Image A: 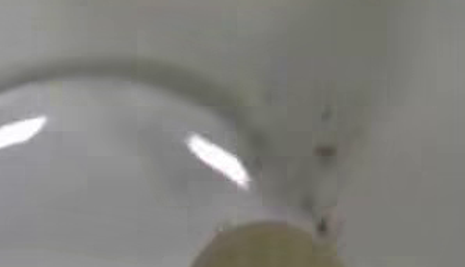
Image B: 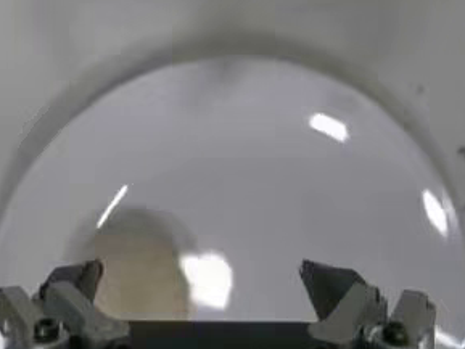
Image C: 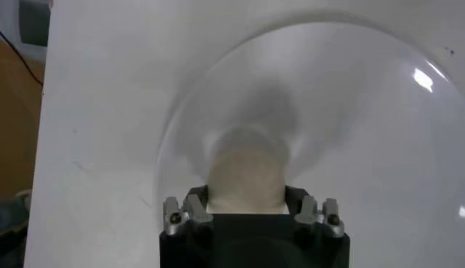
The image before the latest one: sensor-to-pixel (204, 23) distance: 33.7 cm
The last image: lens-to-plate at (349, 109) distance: 23.8 cm
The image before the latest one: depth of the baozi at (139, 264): 33.5 cm
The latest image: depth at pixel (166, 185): 23.6 cm
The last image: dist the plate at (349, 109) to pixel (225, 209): 15.6 cm
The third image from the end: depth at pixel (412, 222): 38.7 cm
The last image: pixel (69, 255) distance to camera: 25.1 cm
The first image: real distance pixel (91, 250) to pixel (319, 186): 16.9 cm
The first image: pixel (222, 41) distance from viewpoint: 38.2 cm
